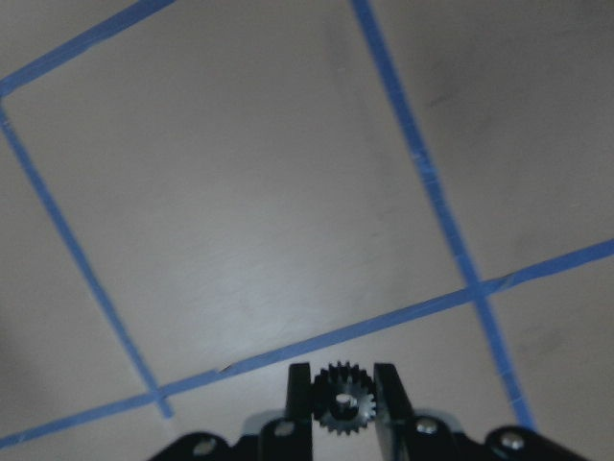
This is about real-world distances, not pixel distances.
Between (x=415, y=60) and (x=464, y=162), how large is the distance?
0.217 ft

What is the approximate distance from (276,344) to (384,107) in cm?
17.6

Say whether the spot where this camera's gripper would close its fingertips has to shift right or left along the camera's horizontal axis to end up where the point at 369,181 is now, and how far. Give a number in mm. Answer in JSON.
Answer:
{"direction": "right", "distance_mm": 26}

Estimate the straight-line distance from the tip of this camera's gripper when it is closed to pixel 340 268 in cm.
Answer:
13.9

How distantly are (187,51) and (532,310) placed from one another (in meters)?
0.270

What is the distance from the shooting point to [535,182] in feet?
0.869

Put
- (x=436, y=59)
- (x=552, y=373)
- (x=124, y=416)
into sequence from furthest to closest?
(x=124, y=416), (x=552, y=373), (x=436, y=59)

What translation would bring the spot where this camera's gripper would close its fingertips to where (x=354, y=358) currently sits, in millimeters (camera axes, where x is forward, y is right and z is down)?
(151, 20, 32)

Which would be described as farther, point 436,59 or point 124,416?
point 124,416

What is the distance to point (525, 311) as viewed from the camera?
286 millimetres

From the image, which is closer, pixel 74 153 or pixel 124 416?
pixel 74 153

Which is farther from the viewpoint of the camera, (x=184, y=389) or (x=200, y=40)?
(x=184, y=389)

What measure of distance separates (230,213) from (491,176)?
0.165 metres

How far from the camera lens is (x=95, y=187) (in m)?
0.303

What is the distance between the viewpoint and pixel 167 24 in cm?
26.9

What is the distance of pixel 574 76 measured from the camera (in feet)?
0.811

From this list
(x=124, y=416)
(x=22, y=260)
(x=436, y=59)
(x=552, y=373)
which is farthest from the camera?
(x=124, y=416)

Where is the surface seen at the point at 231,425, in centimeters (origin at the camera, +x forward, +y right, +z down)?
(34.1, -5.9, 14.9)

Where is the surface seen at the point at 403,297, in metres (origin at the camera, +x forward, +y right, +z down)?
(0.295, 0.062, 0.044)

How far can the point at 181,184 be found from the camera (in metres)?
0.294

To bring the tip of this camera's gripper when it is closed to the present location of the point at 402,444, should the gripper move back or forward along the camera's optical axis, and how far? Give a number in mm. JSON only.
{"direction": "back", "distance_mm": 54}

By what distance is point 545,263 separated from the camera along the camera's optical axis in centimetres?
27.7

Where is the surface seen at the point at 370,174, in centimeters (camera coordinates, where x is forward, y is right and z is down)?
(27.6, 3.8, -3.5)

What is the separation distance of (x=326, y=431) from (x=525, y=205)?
0.694ft

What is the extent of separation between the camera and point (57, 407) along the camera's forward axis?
35.9 cm

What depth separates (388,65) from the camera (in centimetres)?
25.8

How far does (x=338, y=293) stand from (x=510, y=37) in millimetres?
183
